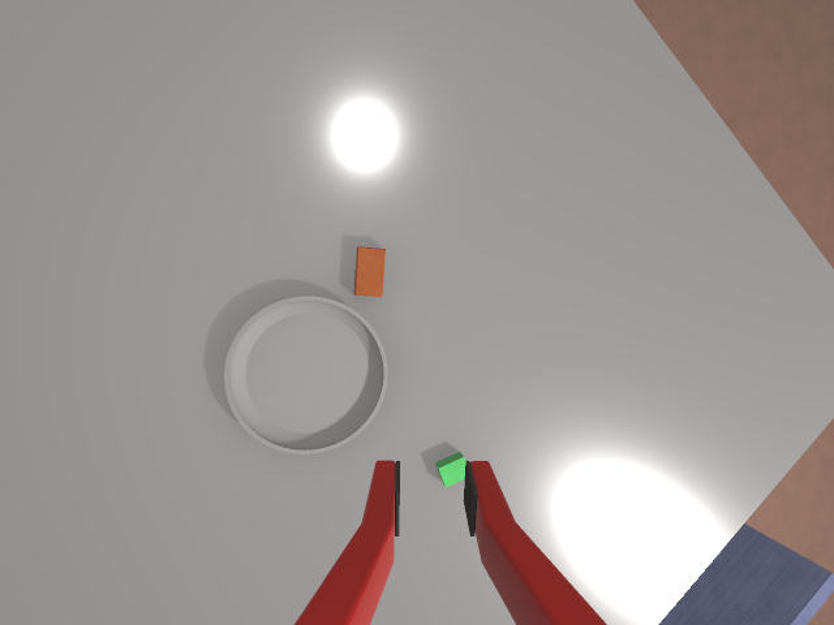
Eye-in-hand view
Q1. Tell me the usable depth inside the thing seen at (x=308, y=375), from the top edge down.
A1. 1.3 centimeters

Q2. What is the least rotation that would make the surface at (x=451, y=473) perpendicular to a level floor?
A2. 90°

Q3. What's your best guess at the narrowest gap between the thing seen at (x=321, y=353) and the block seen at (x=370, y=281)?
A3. 1.3 centimeters

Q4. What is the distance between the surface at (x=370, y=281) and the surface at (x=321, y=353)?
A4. 8.6 centimeters

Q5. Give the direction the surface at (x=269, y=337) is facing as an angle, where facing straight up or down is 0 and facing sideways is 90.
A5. 1°

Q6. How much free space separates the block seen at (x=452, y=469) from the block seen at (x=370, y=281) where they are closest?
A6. 18.4 centimeters

